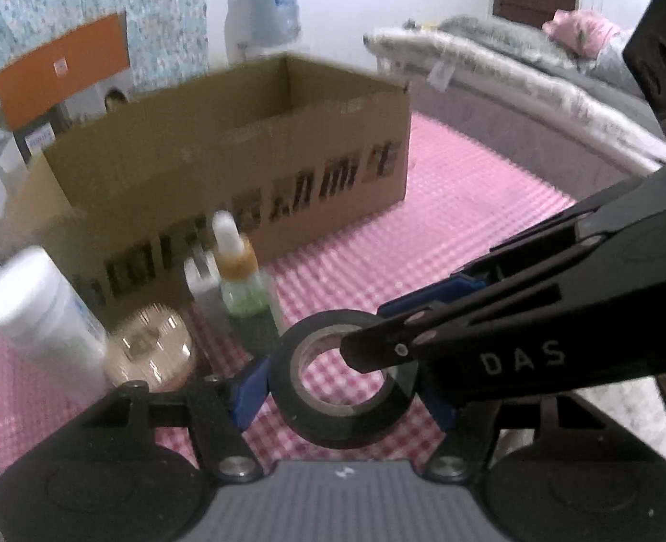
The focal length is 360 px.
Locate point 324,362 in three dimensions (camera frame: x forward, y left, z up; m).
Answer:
(0.217, 0.005, -0.057)

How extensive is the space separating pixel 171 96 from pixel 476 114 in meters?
0.582

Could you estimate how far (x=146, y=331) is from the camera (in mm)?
188

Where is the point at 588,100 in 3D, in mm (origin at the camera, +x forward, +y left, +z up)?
(436, -427, 291)

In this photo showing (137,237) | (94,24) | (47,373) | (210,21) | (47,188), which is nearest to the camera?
(47,373)

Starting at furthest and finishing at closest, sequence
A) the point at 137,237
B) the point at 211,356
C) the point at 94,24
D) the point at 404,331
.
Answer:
the point at 94,24 > the point at 211,356 > the point at 137,237 > the point at 404,331

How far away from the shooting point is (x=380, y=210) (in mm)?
319

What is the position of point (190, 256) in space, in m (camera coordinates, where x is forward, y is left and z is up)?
(0.232, 0.098, 0.010)

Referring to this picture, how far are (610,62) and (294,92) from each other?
90.8 cm

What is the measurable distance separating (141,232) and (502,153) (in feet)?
2.234

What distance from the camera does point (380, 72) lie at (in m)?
0.799

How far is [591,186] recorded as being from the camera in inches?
19.39

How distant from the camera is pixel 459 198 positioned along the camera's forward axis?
32.9 cm

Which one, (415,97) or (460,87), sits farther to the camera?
(415,97)

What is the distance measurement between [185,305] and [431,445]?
0.647 feet

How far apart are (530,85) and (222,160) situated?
22.38 inches

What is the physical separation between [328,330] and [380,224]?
0.552ft

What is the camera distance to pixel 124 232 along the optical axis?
0.191 metres

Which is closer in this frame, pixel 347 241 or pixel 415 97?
pixel 347 241

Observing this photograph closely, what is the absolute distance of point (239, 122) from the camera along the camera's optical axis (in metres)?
0.405

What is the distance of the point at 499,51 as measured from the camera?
59.8cm

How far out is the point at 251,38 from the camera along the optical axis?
158.5 centimetres
